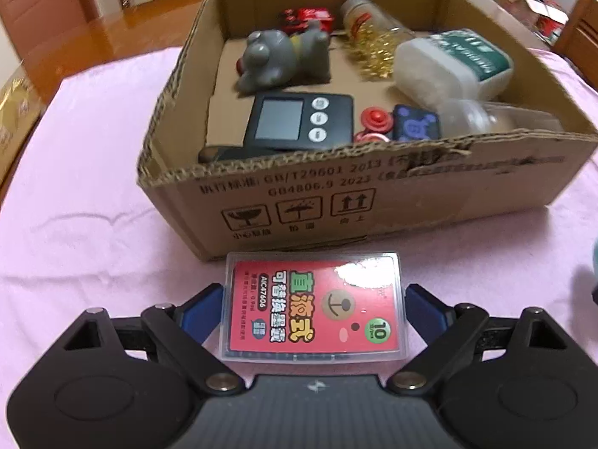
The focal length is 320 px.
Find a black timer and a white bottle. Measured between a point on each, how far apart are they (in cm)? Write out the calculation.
Black timer: at (299, 123), depth ≈ 19.3 cm
White bottle: at (451, 63), depth ≈ 17.8 cm
Difference across the image ≈ 10.8 cm
Depth difference = 19.3 − 17.8 = 1.5 cm
Total distance = √(difference across the image² + depth difference²) = √(10.8² + 1.5²) = 10.9 cm
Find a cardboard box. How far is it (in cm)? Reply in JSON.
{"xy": [362, 199], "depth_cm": 14.0}
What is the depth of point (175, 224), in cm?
13.2
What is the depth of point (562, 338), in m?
0.07
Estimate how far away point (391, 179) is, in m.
0.13
